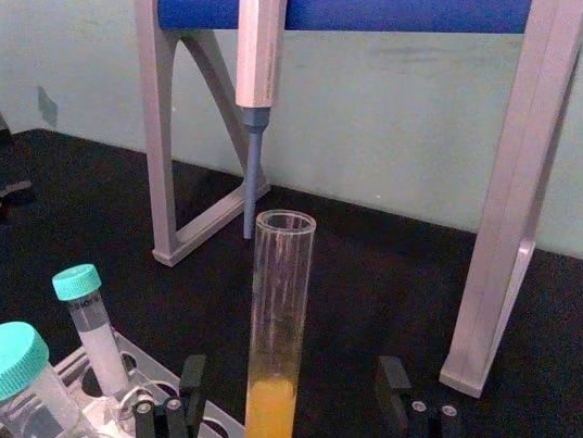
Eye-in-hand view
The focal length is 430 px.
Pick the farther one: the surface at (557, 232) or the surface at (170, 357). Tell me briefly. The surface at (557, 232) is the farther one.
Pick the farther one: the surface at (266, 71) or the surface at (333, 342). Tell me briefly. The surface at (333, 342) is the farther one.
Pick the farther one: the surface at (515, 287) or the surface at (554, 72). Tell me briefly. The surface at (515, 287) is the farther one.
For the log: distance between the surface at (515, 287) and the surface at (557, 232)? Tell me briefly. Best guess: 3.3in.
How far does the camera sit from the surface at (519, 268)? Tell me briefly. That's 13.4in.
